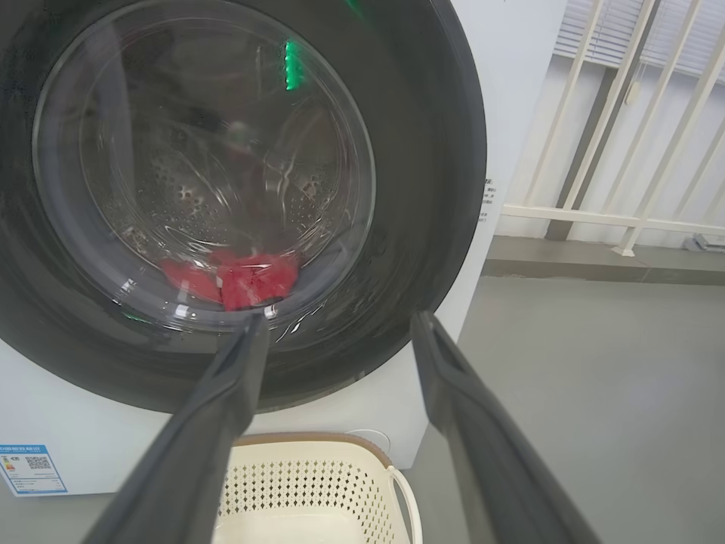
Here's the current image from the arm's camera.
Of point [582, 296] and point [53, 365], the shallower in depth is point [53, 365].
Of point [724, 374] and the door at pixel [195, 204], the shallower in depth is the door at pixel [195, 204].
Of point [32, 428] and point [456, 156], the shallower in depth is point [456, 156].
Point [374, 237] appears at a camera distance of 38 cm.
